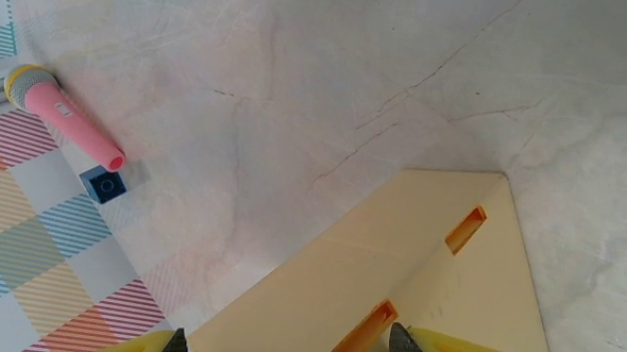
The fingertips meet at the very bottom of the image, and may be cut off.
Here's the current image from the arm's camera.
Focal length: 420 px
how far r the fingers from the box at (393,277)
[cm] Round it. approx 3 cm
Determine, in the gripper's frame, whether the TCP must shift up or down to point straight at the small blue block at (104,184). For pointing at the small blue block at (104,184), the required vertical shift in the gripper's frame is down.
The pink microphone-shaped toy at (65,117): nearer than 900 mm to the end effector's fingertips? yes
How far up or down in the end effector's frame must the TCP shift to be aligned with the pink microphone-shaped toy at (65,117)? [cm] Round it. The TCP, moving up or down in the end effector's frame to center on the pink microphone-shaped toy at (65,117), needs to go 4 cm down.
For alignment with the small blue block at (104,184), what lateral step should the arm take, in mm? 199 mm to the left to line up with the small blue block at (104,184).
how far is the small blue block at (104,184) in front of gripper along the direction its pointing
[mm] 348 mm or so.
